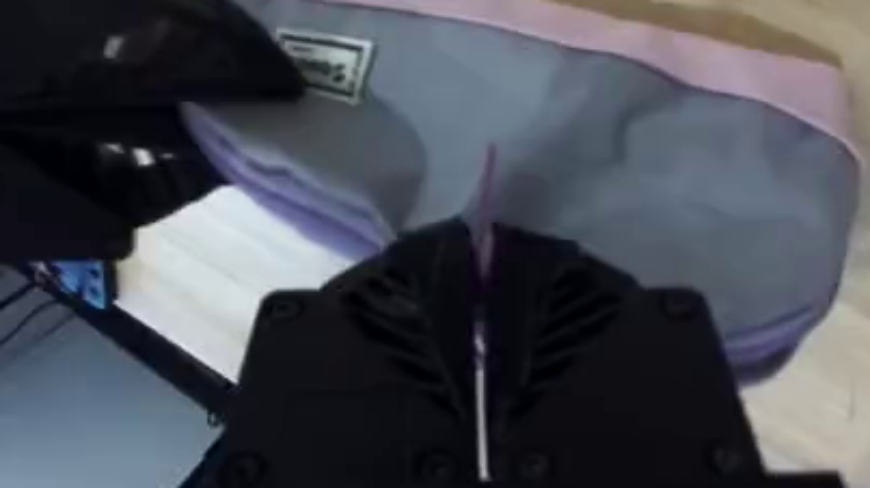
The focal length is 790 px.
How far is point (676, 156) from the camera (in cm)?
22.2
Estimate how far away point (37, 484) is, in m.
2.326
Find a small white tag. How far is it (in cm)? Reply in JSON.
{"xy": [329, 57], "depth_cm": 24.6}
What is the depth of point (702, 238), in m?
0.213
